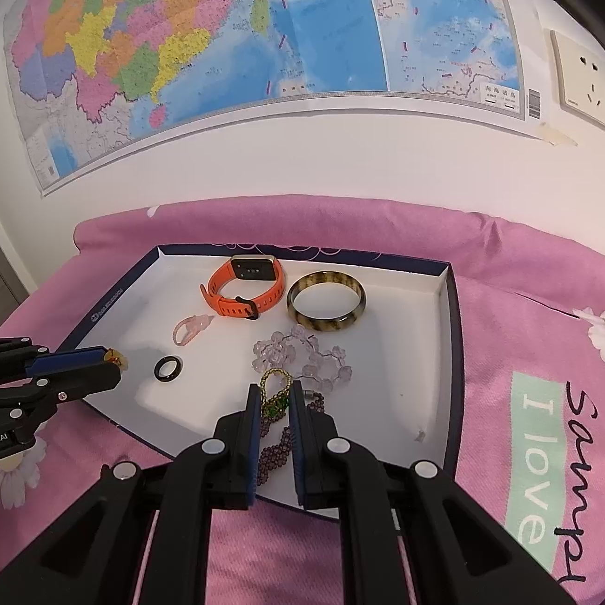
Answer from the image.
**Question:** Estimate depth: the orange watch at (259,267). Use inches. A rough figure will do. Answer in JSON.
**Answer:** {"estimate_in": 10}

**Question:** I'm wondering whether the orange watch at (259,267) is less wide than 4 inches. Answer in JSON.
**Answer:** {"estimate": true}

